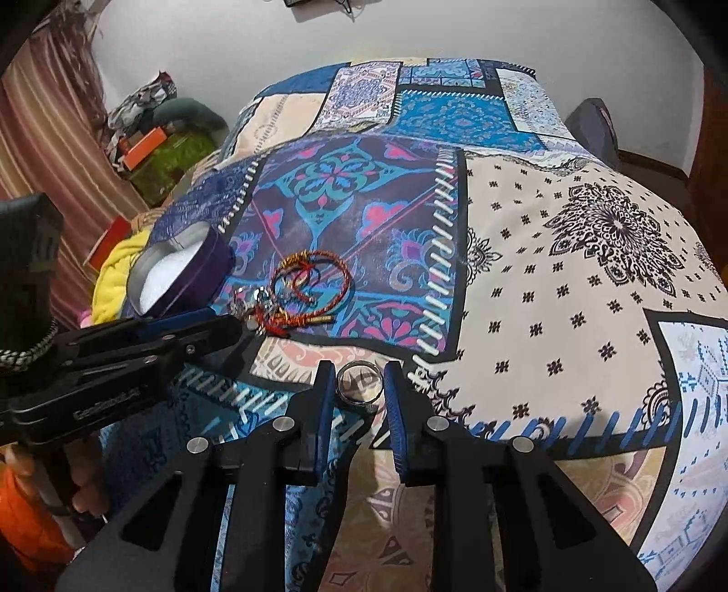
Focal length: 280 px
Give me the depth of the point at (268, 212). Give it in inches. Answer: I'd say 9.0 inches.
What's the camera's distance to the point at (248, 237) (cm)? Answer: About 22.8 centimetres.
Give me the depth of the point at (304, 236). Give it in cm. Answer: 20.5 centimetres from the camera.
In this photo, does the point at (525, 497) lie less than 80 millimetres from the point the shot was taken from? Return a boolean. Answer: true
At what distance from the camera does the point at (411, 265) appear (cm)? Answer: Depth: 17.6 centimetres.
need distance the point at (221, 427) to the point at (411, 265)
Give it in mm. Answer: Somewhere around 150 millimetres.
